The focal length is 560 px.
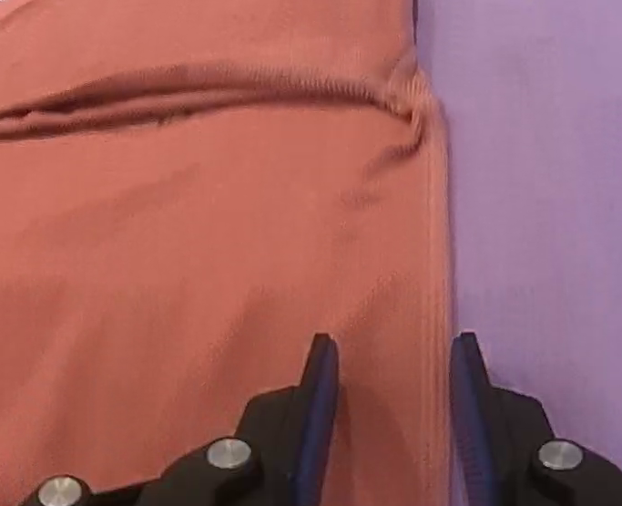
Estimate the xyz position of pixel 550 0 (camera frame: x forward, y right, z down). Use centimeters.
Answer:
(19.2, 9.4, -10.1)

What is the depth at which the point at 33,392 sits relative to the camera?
15.5 centimetres

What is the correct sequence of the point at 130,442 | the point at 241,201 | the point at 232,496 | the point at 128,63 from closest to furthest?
1. the point at 232,496
2. the point at 130,442
3. the point at 241,201
4. the point at 128,63

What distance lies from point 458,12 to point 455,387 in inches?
6.11

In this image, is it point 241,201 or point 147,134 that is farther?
point 147,134

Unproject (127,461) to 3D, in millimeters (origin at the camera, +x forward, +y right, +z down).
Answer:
(136, -50, 55)

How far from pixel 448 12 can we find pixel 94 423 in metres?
0.195

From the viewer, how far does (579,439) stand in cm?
10.8

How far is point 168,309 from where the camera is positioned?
0.160m

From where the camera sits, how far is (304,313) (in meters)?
0.146

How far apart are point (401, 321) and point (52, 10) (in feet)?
0.978

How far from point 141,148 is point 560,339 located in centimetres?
16.8

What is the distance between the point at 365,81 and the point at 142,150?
0.091 meters

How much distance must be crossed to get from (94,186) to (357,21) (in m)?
0.124

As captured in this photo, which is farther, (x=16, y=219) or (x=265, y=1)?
(x=265, y=1)

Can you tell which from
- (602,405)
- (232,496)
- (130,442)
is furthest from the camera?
(130,442)

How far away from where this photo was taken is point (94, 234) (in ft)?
0.615

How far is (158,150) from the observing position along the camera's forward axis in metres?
0.208

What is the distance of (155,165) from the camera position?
0.203 metres

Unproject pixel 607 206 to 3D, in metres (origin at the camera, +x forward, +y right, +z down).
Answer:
(0.138, 0.081, -0.012)

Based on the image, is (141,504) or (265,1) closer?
(141,504)

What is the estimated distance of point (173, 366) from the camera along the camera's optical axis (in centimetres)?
14.8

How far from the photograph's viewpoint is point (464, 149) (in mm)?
165
